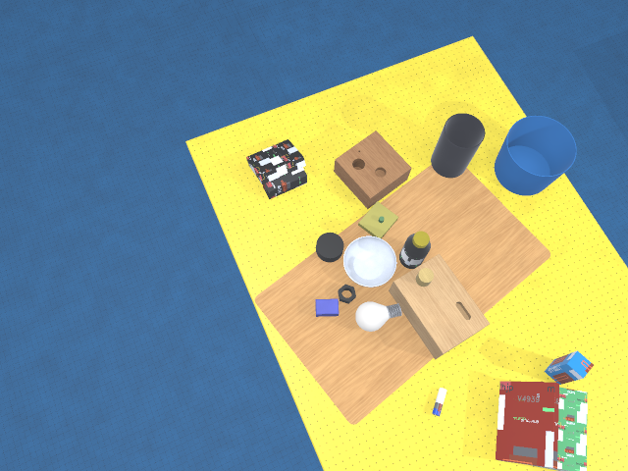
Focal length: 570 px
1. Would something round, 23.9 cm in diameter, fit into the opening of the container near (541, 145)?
no
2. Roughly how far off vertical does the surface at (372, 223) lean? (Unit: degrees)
90 deg
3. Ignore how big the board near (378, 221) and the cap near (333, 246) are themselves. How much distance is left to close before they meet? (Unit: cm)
5.3 cm
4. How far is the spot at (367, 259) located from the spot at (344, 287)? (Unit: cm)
7.8 cm
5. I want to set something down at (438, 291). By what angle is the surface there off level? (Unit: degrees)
0 deg
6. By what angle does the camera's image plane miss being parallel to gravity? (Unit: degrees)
69 deg
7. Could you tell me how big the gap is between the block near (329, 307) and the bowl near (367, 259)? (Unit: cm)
4.6 cm
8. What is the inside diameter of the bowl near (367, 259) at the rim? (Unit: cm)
10.3 cm
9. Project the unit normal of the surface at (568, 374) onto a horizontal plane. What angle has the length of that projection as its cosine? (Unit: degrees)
0 deg
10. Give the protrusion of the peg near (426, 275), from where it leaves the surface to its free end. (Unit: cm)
2.8 cm
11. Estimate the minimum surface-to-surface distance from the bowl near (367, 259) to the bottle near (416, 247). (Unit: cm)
1.3 cm
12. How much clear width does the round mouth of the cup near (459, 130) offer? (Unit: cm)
7.8 cm
